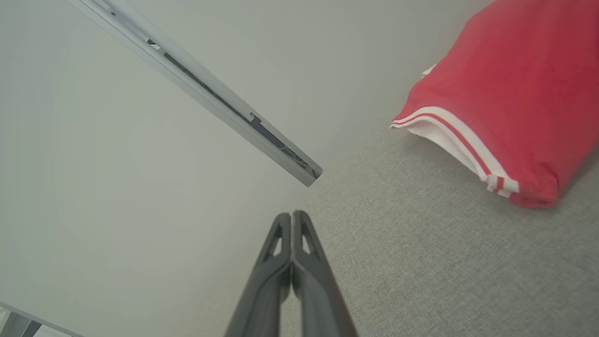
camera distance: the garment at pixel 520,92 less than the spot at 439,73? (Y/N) Y
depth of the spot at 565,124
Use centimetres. 18.2 centimetres
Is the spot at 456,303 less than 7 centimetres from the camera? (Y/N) N
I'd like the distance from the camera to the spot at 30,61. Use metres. 0.606 metres
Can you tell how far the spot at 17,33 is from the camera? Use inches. 22.9 inches
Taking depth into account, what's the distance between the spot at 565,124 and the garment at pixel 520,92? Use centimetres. 3.7 centimetres
